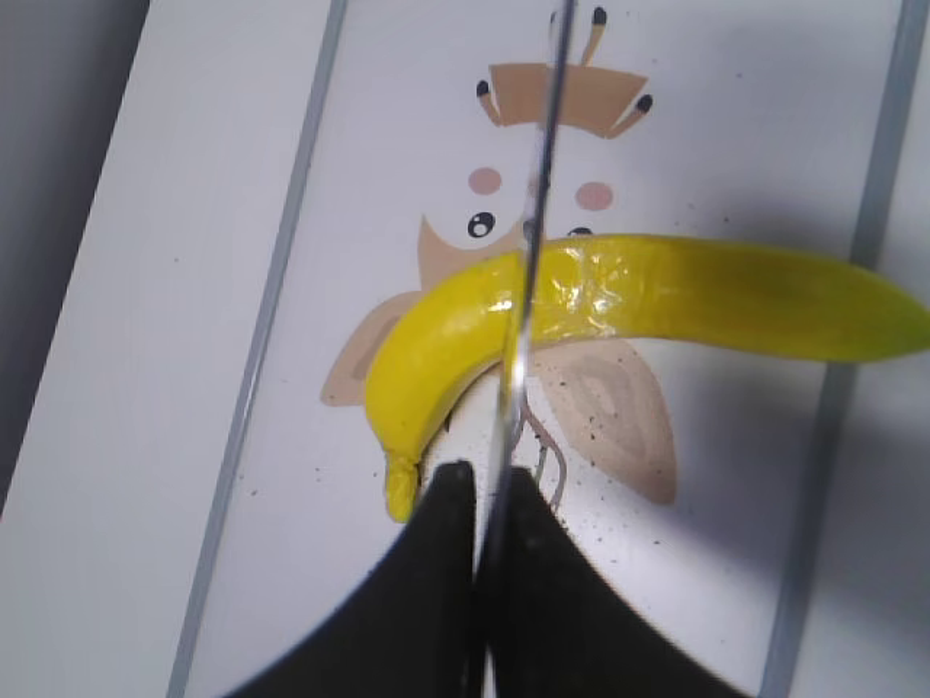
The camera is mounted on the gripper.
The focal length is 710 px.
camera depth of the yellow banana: 0.21 m
